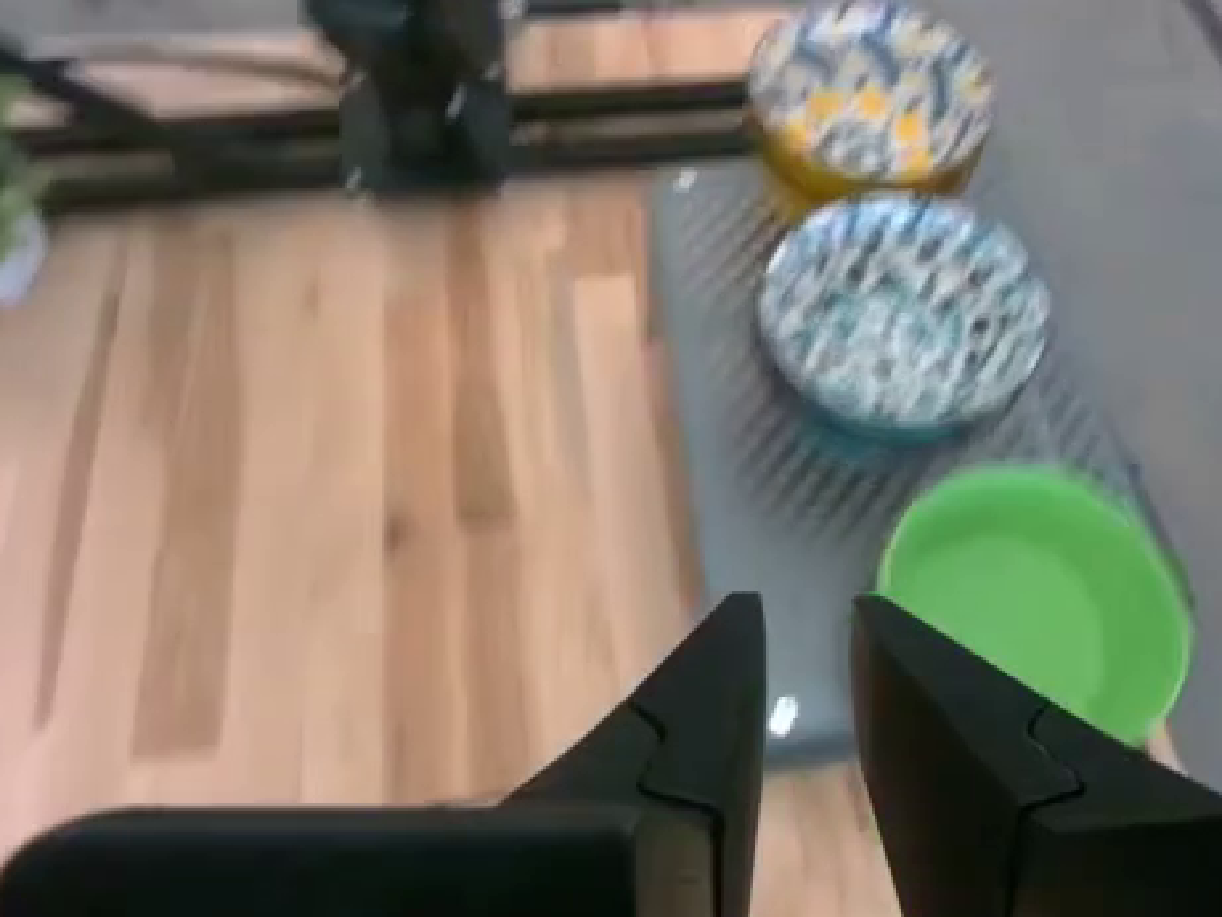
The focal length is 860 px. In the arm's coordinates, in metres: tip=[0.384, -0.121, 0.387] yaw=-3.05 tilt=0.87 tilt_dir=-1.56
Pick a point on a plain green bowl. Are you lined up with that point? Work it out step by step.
Plain green bowl: pixel (1024, 563)
Going straight down, the gripper lands at: (681, 877)
Gap right in the image ≈ 0.146 m
Gap up in the image ≈ 0.120 m
Image right, in the arm's axes = (cos(yaw), sin(yaw)) = (cos(-3.05), sin(-3.05)) = (-0.996, -0.091)
Image up, in the arm's axes = (-sin(yaw), cos(yaw)) = (0.091, -0.996)
Move = gap right × image right + gap up × image up = 0.146 × (-0.996, -0.091) + 0.120 × (0.091, -0.996) = (-0.134, -0.133) m
Goal = tip + move = (0.384, -0.121) + (-0.134, -0.133) = (0.250, -0.254) m
Distance to move = √((-0.134)² + (-0.133)²) = 0.189 m
Lined up (within 0.02 m)? 0.189 ≥ 0.02, so no
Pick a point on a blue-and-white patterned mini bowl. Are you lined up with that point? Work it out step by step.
Blue-and-white patterned mini bowl: pixel (899, 306)
Going straight down, the gripper lands at: (681, 877)
Gap right in the image ≈ 0.082 m
Gap up in the image ≈ 0.216 m
Image right, in the arm's axes = (cos(yaw), sin(yaw)) = (cos(-3.05), sin(-3.05)) = (-0.996, -0.091)
Image up, in the arm's axes = (-sin(yaw), cos(yaw)) = (0.091, -0.996)
Move = gap right × image right + gap up × image up = 0.082 × (-0.996, -0.091) + 0.216 × (0.091, -0.996) = (-0.062, -0.223) m
Goal = tip + move = (0.384, -0.121) + (-0.062, -0.223) = (0.322, -0.344) m
Distance to move = √((-0.062)² + (-0.223)²) = 0.231 m
Lined up (within 0.02 m)? 0.231 ≥ 0.02, so no
